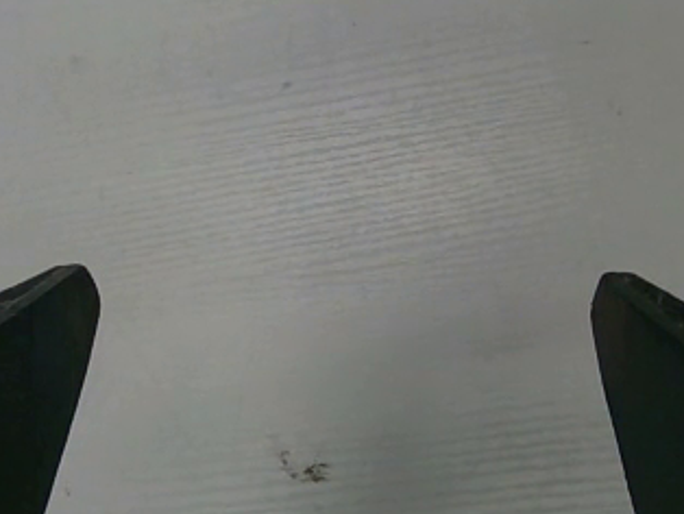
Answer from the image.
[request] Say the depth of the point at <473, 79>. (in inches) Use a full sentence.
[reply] The distance from the camera to the point at <473, 79> is 11 inches.
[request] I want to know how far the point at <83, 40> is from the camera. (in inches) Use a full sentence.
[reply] The point at <83, 40> appears at a camera distance of 12 inches.
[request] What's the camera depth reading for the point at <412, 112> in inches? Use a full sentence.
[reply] The image puts the point at <412, 112> at a depth of 11 inches.
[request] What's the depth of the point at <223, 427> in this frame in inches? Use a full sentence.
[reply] The distance between the lens and the point at <223, 427> is 11 inches.
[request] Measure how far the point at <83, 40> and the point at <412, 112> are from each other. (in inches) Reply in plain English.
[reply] Straight-line distance, the point at <83, 40> to the point at <412, 112>: 5 inches.
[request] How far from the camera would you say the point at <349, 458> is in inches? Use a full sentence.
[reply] Along the camera's viewing axis, the point at <349, 458> is 11 inches out.
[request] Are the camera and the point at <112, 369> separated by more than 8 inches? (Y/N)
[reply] Y
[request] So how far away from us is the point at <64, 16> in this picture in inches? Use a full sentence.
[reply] Along the camera's viewing axis, the point at <64, 16> is 12 inches out.
